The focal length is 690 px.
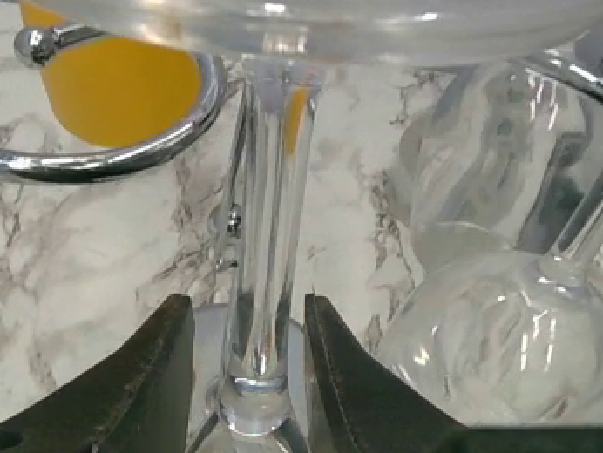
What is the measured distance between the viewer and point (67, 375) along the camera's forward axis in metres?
0.417

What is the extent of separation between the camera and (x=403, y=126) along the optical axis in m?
0.608

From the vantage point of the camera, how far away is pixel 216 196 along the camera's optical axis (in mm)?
528

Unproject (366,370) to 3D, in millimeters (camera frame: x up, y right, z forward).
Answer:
(-21, 10, 101)

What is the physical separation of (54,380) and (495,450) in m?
0.420

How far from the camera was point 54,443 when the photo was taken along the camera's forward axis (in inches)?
2.86

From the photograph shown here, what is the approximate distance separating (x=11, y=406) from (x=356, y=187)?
0.984ft

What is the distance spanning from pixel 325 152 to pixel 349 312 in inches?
6.24

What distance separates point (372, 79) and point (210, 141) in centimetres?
17.9

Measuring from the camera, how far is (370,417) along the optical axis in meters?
0.084

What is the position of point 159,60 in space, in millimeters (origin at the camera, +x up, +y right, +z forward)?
(67, -57, 272)

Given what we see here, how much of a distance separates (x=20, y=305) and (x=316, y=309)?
0.362 meters

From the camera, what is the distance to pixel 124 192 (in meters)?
0.518

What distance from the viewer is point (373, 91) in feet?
2.087

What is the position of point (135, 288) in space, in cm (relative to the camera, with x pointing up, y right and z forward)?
(-4.2, -11.4, 46.4)

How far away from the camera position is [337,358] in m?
0.106

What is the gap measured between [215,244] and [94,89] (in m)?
0.227

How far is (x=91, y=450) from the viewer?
2.75 inches
